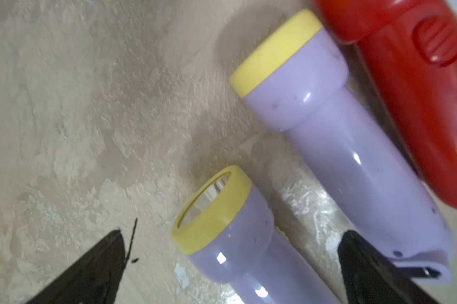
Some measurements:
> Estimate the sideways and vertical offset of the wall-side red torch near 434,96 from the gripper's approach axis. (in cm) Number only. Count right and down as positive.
(7.9, -5.6)
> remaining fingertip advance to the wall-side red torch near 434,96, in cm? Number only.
2.1
